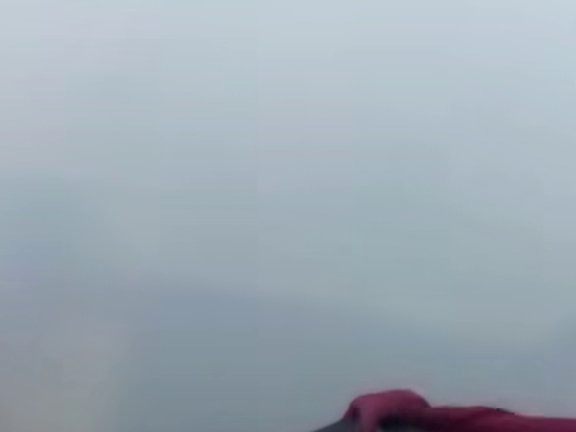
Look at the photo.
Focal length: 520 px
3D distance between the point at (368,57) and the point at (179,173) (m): 0.20
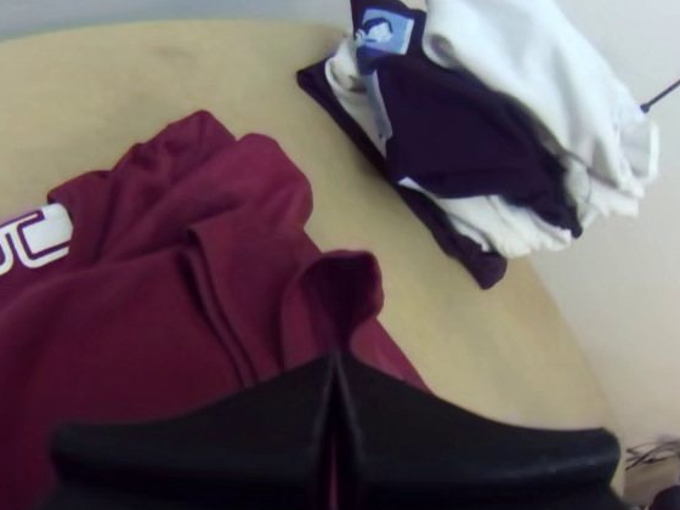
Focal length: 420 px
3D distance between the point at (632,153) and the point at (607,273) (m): 1.32
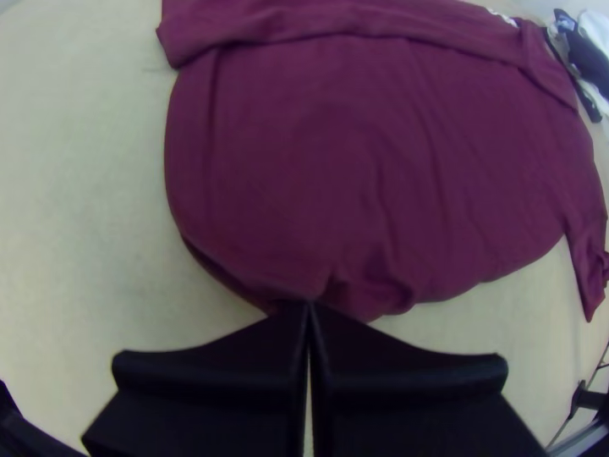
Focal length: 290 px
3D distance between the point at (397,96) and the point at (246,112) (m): 0.12
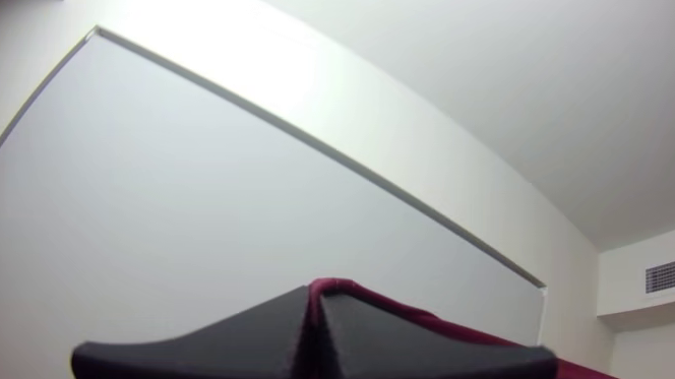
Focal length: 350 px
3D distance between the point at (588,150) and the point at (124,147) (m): 1.55
